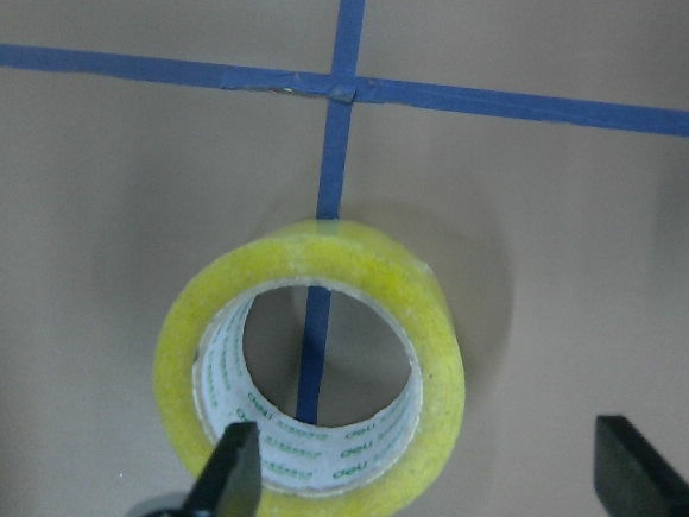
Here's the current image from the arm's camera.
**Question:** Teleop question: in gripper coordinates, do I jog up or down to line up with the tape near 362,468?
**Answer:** down

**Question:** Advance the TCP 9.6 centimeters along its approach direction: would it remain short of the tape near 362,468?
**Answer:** no

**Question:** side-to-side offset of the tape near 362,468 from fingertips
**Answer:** 20 millimeters left

